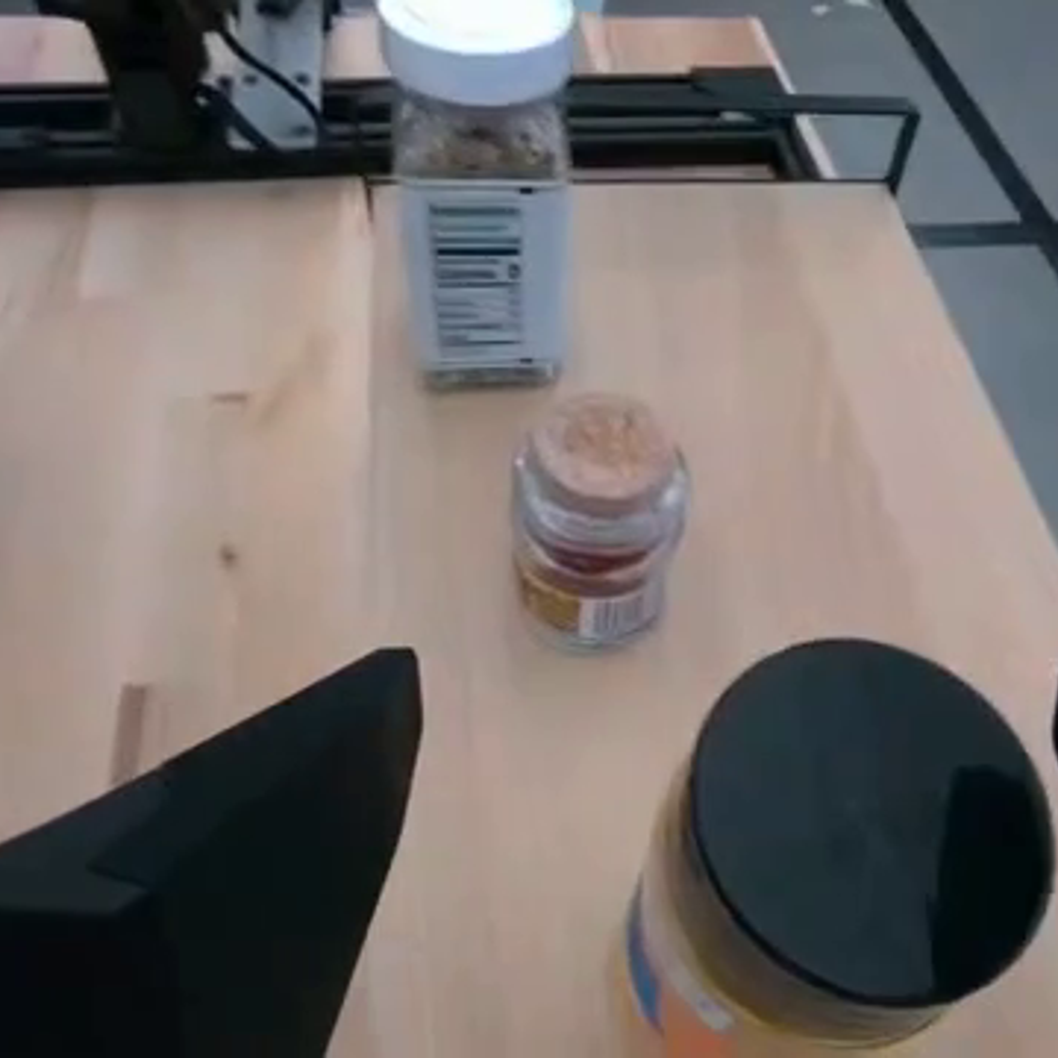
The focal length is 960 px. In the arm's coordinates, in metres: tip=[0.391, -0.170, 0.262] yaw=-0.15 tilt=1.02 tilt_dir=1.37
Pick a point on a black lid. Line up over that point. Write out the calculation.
Black lid: at (841, 853)
Where the gripper would land: (733, 732)
Gap right in the picture ≈ 0.012 m
Gap up in the picture ≈ -0.014 m
Picture right, in the arm's axes = (cos(yaw), sin(yaw)) = (cos(-0.15), sin(-0.15)) = (0.989, -0.149)
Picture up, in the arm's axes = (-sin(yaw), cos(yaw)) = (0.149, 0.989)
Move = gap right × picture right + gap up × picture up = 0.012 × (0.989, -0.149) + (-0.014) × (0.149, 0.989) = (0.010, -0.016) m
Goal = tip + move = (0.391, -0.170) + (0.010, -0.016) = (0.401, -0.186) m
Distance to move = √(0.010² + (-0.016)²) = 0.019 m
Lined up to begin with (within 0.02 m)? 0.019 < 0.02, so yes
